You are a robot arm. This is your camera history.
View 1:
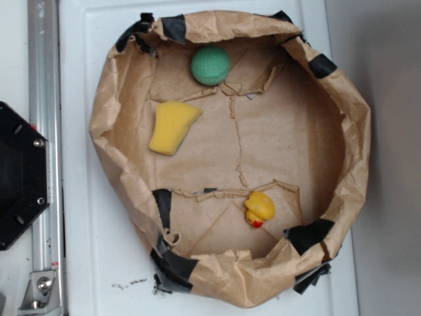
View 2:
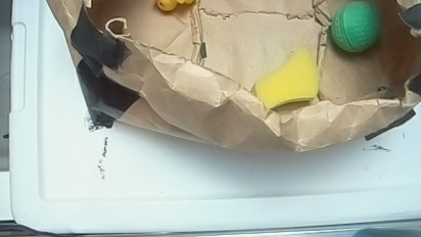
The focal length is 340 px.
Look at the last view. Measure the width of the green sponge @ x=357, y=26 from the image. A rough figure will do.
4 centimetres
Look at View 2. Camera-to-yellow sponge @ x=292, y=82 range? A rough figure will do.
27 centimetres
